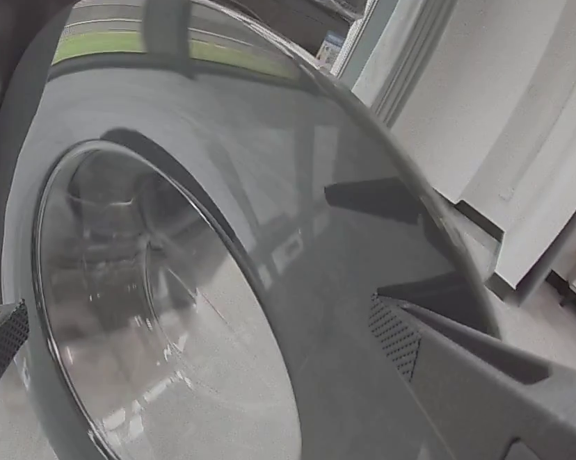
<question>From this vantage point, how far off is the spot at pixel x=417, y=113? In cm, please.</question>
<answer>Approximately 259 cm.</answer>
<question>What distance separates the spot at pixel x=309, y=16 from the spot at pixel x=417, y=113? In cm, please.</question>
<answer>Somewhere around 238 cm.</answer>
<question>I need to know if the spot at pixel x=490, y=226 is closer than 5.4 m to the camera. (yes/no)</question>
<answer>yes</answer>
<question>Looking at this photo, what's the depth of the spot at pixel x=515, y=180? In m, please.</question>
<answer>Approximately 2.55 m.</answer>
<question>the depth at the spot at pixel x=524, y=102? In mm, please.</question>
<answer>Looks like 2276 mm.</answer>
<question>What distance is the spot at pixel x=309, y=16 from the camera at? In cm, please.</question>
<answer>46 cm or so.</answer>
